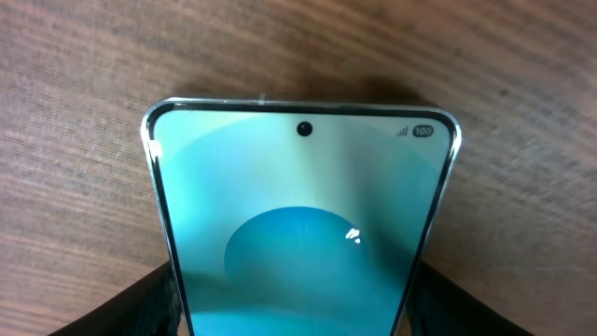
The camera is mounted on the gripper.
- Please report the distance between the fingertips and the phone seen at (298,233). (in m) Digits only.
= 0.024
